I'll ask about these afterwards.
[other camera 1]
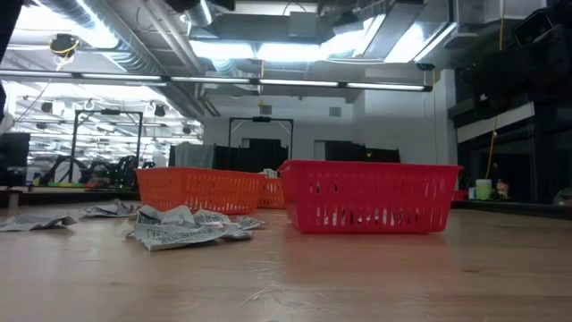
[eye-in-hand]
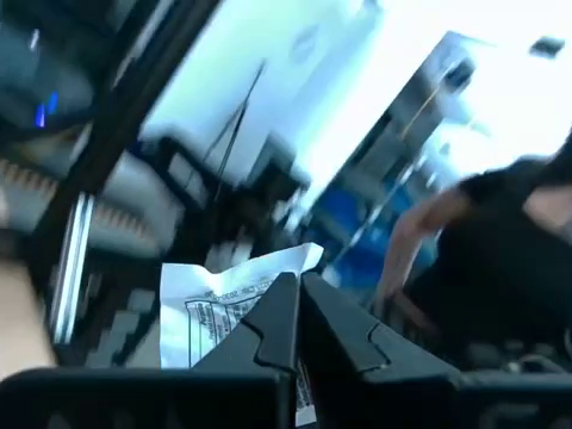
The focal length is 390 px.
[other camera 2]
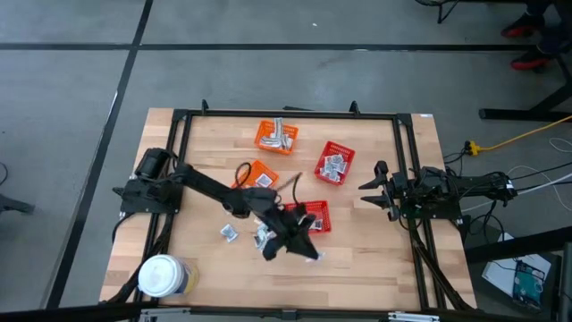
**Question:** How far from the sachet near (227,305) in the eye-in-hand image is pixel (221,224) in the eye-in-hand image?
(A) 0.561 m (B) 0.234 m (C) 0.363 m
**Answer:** (A) 0.561 m

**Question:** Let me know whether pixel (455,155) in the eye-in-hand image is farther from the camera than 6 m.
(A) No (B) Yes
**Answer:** (A) No

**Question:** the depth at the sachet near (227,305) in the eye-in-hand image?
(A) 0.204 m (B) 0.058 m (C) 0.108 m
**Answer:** (C) 0.108 m

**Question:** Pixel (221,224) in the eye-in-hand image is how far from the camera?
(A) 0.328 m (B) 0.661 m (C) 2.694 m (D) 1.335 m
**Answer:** (B) 0.661 m

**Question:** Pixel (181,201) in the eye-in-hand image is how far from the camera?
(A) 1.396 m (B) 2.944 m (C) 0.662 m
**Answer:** (C) 0.662 m

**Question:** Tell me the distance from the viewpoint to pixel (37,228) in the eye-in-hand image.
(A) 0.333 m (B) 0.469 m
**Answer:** (B) 0.469 m

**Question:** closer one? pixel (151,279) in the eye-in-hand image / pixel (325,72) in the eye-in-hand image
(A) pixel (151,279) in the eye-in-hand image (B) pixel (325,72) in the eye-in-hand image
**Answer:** (A) pixel (151,279) in the eye-in-hand image

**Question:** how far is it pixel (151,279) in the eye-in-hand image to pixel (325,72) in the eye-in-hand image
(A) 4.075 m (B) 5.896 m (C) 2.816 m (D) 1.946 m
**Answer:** (C) 2.816 m

